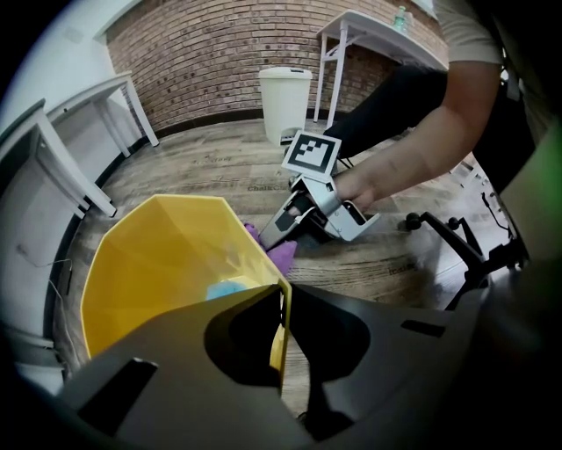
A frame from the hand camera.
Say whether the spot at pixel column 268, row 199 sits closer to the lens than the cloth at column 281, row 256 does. nope
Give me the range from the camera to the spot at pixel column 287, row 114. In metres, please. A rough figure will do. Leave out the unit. 0.58
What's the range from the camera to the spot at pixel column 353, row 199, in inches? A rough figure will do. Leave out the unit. 7
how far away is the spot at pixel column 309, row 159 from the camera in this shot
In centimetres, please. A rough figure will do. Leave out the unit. 16
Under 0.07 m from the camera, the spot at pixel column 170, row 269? nope
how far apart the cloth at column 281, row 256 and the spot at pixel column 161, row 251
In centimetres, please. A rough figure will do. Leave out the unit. 17
